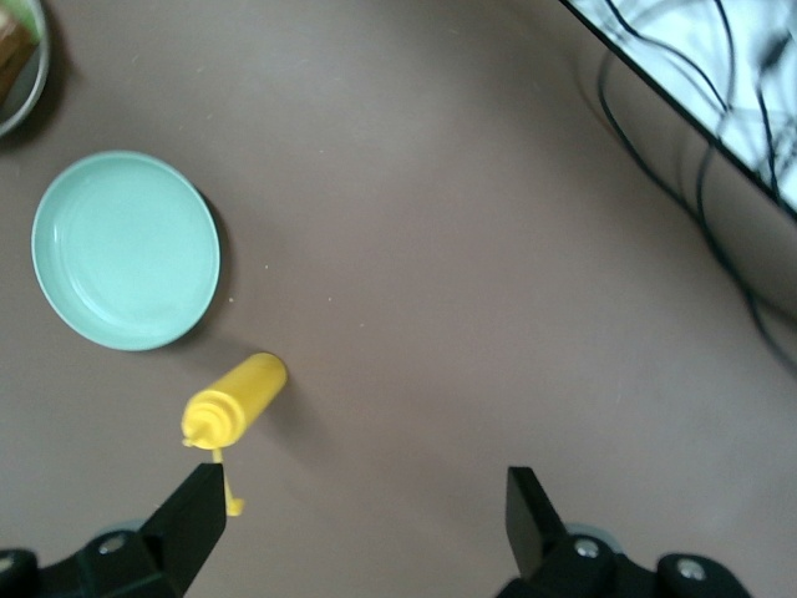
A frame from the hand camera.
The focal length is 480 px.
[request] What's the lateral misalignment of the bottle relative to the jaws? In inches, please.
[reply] I'd say 4.8 inches to the left.
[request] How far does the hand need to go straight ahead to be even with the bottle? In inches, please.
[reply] Something like 8.9 inches.
